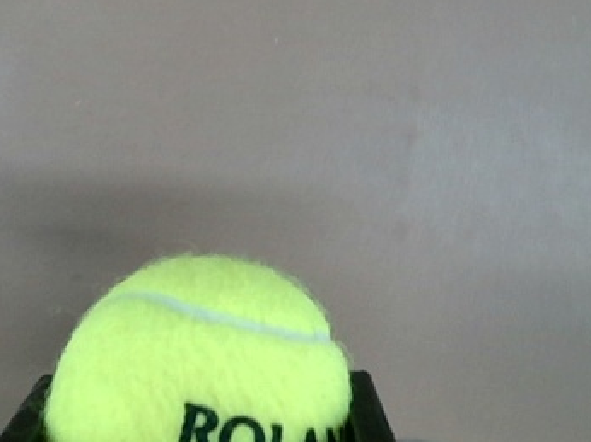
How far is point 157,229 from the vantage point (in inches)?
12.95

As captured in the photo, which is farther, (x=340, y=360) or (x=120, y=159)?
(x=120, y=159)

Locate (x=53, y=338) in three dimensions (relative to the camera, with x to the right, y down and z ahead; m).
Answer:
(-0.122, 0.059, 0.332)

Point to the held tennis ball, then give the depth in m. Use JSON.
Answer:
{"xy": [202, 413], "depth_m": 0.123}

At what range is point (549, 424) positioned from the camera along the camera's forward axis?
333mm

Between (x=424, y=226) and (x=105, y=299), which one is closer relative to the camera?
(x=105, y=299)

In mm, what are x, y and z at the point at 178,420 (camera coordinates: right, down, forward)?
(-21, 36, 122)

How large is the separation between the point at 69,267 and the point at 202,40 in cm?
13.3

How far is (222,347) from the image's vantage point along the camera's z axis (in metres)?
0.128

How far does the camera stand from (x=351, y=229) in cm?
32.8

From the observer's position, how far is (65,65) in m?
0.325

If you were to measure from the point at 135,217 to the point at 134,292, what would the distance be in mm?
197

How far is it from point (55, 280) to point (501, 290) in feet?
0.722

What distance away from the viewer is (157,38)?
1.062ft

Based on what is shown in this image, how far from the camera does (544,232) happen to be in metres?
0.328

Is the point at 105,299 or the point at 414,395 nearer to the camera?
the point at 105,299

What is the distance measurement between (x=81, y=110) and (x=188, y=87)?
0.185 feet

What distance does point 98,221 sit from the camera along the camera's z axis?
1.079ft
